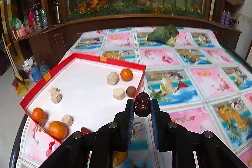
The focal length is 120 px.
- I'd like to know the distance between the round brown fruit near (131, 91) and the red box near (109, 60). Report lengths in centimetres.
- ~15.3 cm
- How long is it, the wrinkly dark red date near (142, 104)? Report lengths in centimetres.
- ~2.6 cm
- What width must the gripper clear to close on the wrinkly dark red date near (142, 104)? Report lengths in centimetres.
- ~1.6 cm
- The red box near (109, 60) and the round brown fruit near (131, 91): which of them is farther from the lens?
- The red box
